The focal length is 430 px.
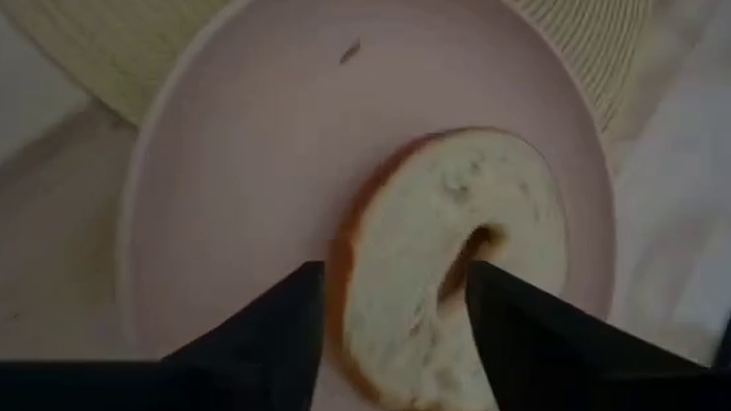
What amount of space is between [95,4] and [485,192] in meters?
0.141

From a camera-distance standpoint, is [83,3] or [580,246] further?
[580,246]

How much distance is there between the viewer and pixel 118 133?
127 mm

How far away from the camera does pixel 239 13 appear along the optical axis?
0.406ft

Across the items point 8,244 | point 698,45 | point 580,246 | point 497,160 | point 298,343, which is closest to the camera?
point 298,343

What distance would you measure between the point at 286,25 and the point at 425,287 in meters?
0.097

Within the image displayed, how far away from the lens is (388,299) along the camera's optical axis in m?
0.138

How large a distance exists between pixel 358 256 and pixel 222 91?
0.210ft

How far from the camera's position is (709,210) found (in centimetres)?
29.3

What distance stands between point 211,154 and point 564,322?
0.336ft

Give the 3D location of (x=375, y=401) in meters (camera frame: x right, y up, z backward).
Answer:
(0.003, -0.063, -0.139)

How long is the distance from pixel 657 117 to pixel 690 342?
144mm

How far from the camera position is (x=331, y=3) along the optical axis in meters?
0.148

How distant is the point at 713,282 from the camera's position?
0.290 metres

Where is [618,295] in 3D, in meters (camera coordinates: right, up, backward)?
(0.141, -0.050, -0.239)

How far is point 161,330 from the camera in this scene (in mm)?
112

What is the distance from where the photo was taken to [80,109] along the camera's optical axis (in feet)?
0.403

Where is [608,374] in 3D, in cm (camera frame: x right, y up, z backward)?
(3.2, -2.2, -5.6)

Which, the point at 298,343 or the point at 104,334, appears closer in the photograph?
the point at 298,343

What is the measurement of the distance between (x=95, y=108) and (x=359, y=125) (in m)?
0.085

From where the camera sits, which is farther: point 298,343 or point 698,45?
point 698,45

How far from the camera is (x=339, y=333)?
13.2cm

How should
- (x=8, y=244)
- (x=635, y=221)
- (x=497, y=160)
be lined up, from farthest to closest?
(x=635, y=221) > (x=497, y=160) > (x=8, y=244)
